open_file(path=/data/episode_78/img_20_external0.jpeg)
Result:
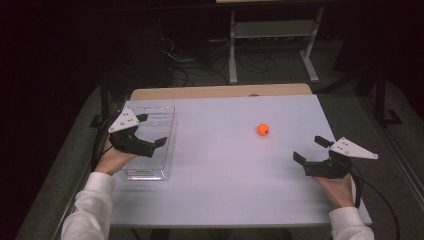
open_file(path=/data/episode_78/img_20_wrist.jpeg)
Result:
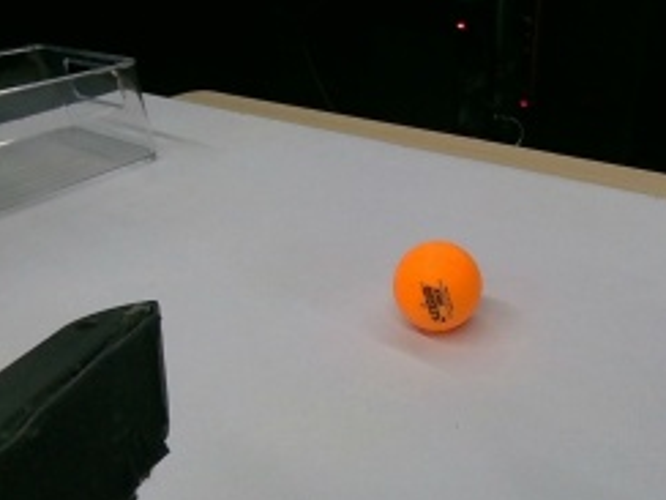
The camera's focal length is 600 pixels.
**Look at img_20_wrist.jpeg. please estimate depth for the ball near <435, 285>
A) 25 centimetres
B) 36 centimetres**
A

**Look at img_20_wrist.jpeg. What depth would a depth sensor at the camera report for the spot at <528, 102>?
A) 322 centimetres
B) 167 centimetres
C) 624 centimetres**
B

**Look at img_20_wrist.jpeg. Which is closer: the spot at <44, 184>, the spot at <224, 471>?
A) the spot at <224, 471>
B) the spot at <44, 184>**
A

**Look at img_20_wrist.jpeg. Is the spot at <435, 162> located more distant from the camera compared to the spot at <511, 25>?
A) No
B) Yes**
A

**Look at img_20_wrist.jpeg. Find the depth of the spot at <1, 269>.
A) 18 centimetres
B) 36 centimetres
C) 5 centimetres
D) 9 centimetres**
B

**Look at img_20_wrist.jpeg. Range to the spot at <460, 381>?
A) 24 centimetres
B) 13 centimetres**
A

